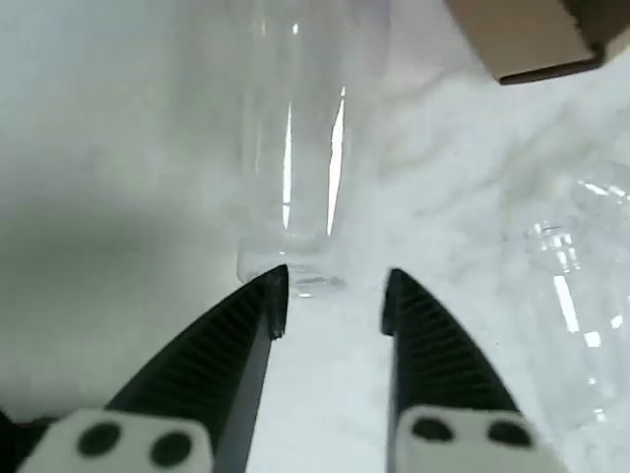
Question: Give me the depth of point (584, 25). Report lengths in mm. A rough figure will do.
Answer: 108 mm

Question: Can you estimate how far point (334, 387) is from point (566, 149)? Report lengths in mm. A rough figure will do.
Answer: 135 mm

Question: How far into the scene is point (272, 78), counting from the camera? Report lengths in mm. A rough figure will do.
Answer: 161 mm

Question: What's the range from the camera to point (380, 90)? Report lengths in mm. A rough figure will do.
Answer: 166 mm

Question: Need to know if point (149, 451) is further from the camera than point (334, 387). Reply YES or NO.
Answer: NO

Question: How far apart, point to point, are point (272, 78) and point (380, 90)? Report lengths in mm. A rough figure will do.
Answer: 40 mm

